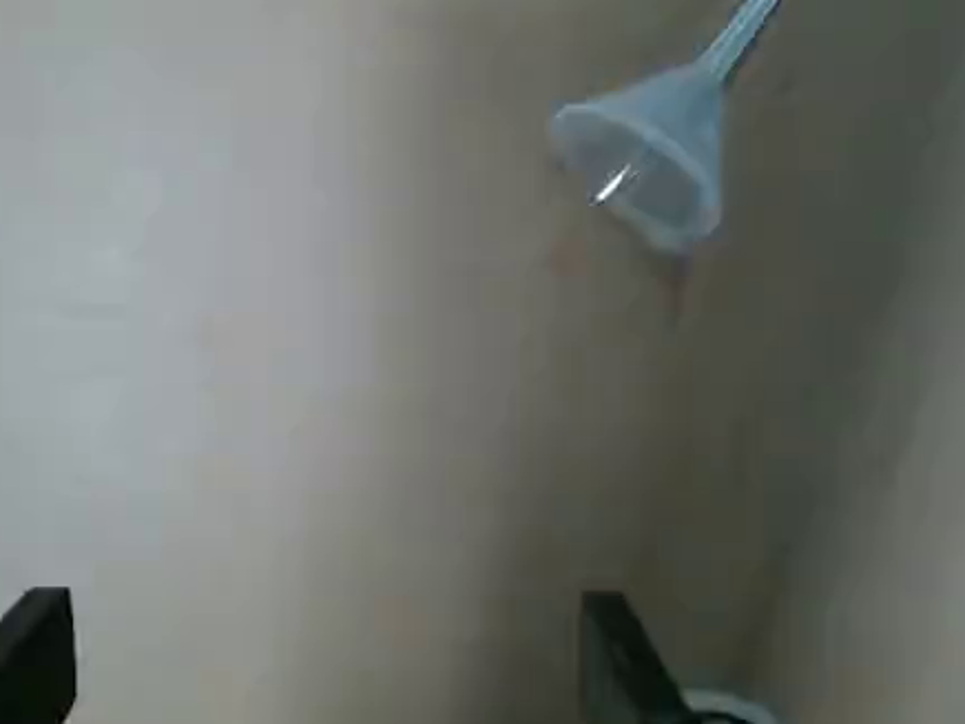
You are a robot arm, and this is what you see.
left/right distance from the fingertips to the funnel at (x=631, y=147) 13.2 centimeters right to line up with the funnel at (x=631, y=147).
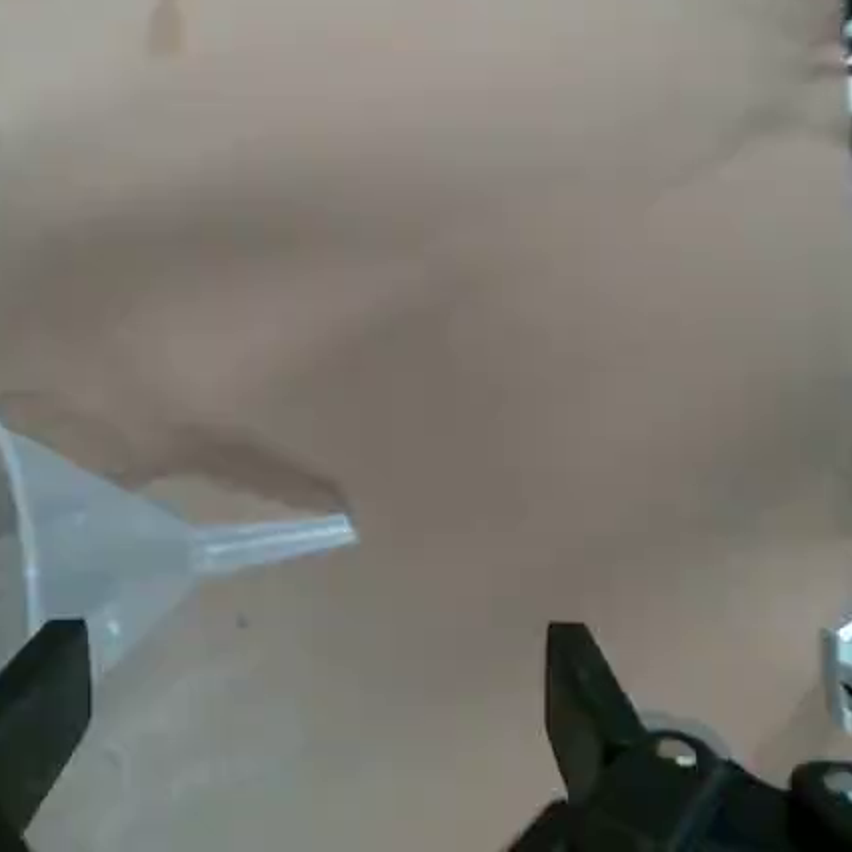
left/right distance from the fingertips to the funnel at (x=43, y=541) 9.2 centimeters left to line up with the funnel at (x=43, y=541).
